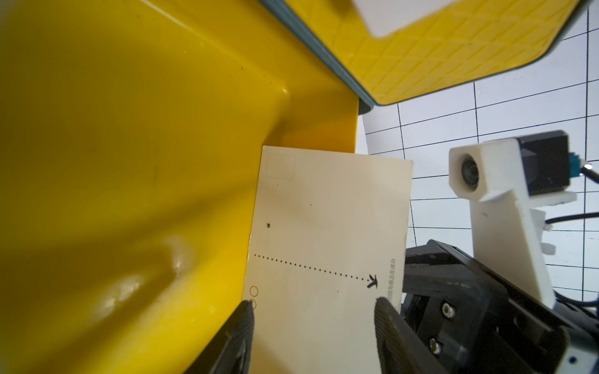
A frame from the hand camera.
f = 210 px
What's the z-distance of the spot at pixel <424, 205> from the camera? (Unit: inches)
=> 23.3in
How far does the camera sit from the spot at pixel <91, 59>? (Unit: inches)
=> 2.9in
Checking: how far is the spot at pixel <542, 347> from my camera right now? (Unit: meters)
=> 0.094m
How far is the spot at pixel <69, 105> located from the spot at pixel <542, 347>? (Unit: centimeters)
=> 20.9cm
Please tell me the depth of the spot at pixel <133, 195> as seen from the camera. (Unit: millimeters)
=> 88mm
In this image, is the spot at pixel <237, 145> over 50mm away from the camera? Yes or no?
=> yes
